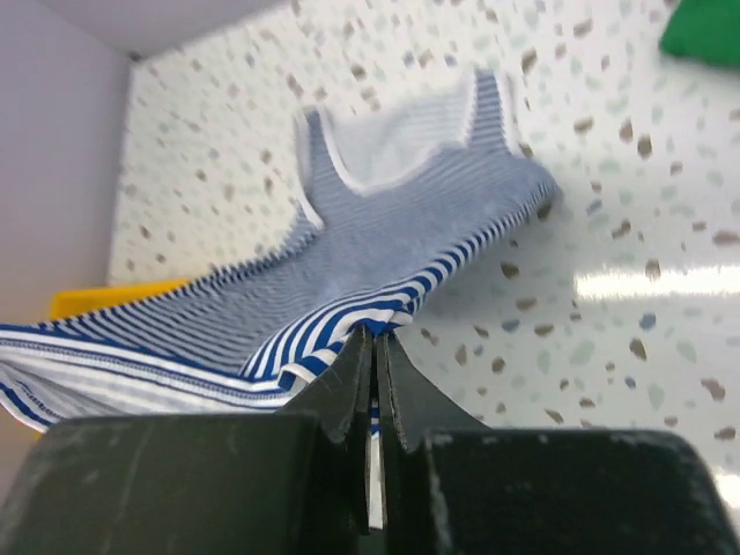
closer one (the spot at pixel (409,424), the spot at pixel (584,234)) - the spot at pixel (409,424)
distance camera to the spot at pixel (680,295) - 40 centimetres
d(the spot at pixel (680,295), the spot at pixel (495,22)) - 36 centimetres
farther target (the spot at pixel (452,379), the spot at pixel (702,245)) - the spot at pixel (452,379)
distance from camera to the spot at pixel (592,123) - 45 centimetres
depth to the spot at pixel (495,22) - 51 centimetres
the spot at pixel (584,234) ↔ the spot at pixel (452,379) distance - 20 centimetres
